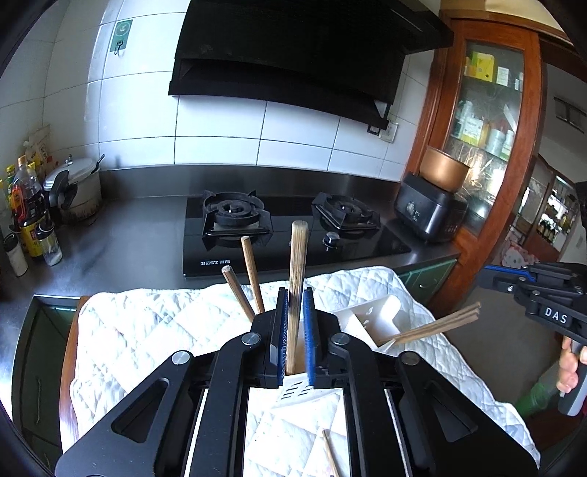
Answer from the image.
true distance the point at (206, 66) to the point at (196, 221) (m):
0.520
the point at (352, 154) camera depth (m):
1.003
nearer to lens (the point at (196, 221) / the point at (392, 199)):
point at (196, 221)
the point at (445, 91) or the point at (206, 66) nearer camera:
point at (206, 66)
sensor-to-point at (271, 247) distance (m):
0.624
